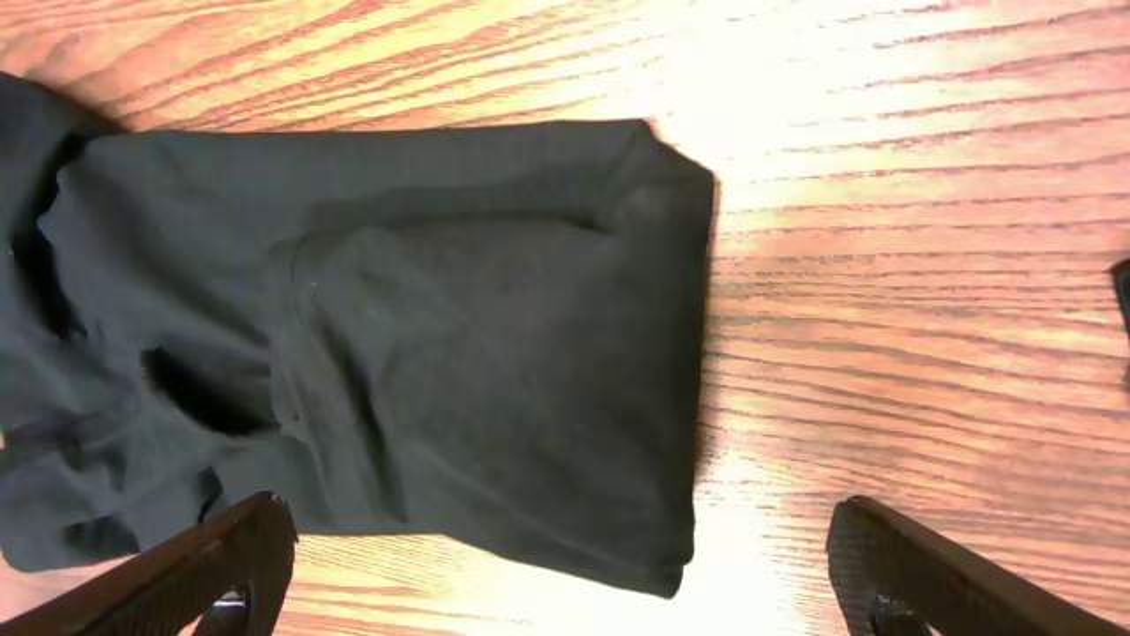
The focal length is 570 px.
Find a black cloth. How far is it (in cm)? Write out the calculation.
Position in the image: (355, 320)
Edges: (341, 534), (357, 135)
Size in the image = sqrt((357 - 341)^2 + (534 - 135)^2) = 399 px
Actual size ≈ 19.5 cm
Distance = focal length * actual size / size in the image = 570 * 19.5 / 399 = 27.9 cm
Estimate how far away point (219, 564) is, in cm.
7.5
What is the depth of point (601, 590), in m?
0.262
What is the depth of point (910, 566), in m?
0.074
